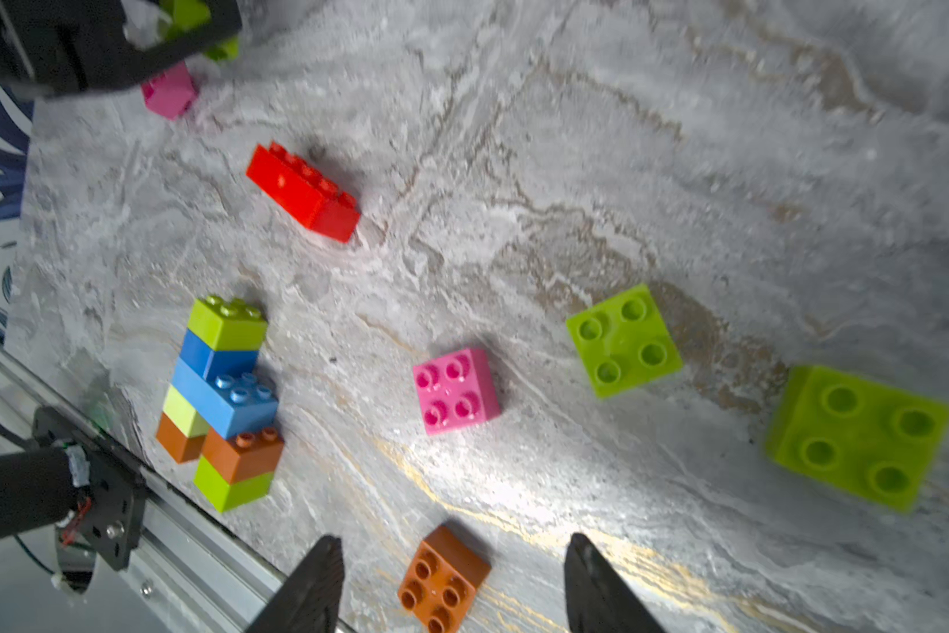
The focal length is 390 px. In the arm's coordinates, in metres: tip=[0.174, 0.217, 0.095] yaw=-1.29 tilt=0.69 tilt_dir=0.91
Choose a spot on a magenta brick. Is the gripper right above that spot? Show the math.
Magenta brick: pixel (454, 384)
Where the gripper would land: (541, 473)
Offset right in the image ≈ -0.034 m
Offset up in the image ≈ 0.037 m
Image right, in the arm's axes = (cos(yaw), sin(yaw)) = (cos(-1.29), sin(-1.29)) = (0.277, -0.961)
Image up, in the arm's axes = (-sin(yaw), cos(yaw)) = (0.961, 0.277)
Move = offset right × image right + offset up × image up = -0.034 × (0.277, -0.961) + 0.037 × (0.961, 0.277) = (0.026, 0.043) m
Target = tip + move = (0.174, 0.217) + (0.026, 0.043) = (0.200, 0.260) m
Distance to move = √(0.026² + 0.043²) = 0.050 m
Lined up (within 0.02 m)? 0.050 ≥ 0.02, so no
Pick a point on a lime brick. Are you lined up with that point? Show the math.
Lime brick: pixel (228, 495)
Where the gripper would land: (541, 473)
Offset right in the image ≈ -0.177 m
Offset up in the image ≈ -0.025 m
Image right, in the arm's axes = (cos(yaw), sin(yaw)) = (cos(-1.29), sin(-1.29)) = (0.277, -0.961)
Image up, in the arm's axes = (-sin(yaw), cos(yaw)) = (0.961, 0.277)
Move = offset right × image right + offset up × image up = -0.177 × (0.277, -0.961) + (-0.025) × (0.961, 0.277) = (-0.073, 0.163) m
Target = tip + move = (0.174, 0.217) + (-0.073, 0.163) = (0.101, 0.380) m
Distance to move = √((-0.073)² + 0.163²) = 0.179 m
Lined up (within 0.02 m)? 0.179 ≥ 0.02, so no
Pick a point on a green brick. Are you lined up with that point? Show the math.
Green brick: pixel (857, 433)
Where the gripper would land: (541, 473)
Offset right in the image ≈ 0.099 m
Offset up in the image ≈ 0.027 m
Image right, in the arm's axes = (cos(yaw), sin(yaw)) = (cos(-1.29), sin(-1.29)) = (0.277, -0.961)
Image up, in the arm's axes = (-sin(yaw), cos(yaw)) = (0.961, 0.277)
Move = offset right × image right + offset up × image up = 0.099 × (0.277, -0.961) + 0.027 × (0.961, 0.277) = (0.053, -0.088) m
Target = tip + move = (0.174, 0.217) + (0.053, -0.088) = (0.227, 0.129) m
Distance to move = √(0.053² + (-0.088)²) = 0.103 m
Lined up (within 0.02 m)? 0.103 ≥ 0.02, so no
